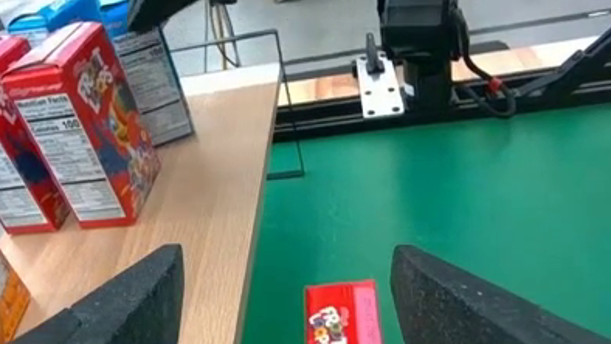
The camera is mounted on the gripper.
1. How far from the camera would you say pixel (441,76) is (millimeters)?
625 millimeters
2. For pixel (441,248) and pixel (104,199), which is farther from the camera?
pixel (441,248)
3. Looking at this photo, would you say pixel (95,313) is nearer to the camera than pixel (104,25)?
yep
4. How far into the scene is pixel (42,175), counting from the camera (millimeters)?
330 millimeters
5. What's the straight distance from pixel (104,199) over to pixel (104,25) (millimeters)?
128 millimeters
6. Can you tell how far pixel (247,191) is from the camera (millimeters)?
348 millimeters
7. Pixel (95,313) is how far from pixel (247,191) (millimeters)?
279 millimeters
